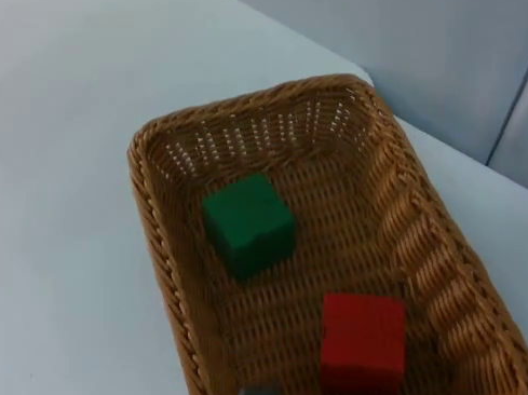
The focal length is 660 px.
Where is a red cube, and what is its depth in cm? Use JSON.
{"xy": [361, 341], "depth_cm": 39.6}
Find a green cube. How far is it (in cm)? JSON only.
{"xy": [249, 225], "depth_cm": 44.3}
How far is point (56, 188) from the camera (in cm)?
54.6
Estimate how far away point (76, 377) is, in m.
0.461
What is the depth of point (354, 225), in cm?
50.1
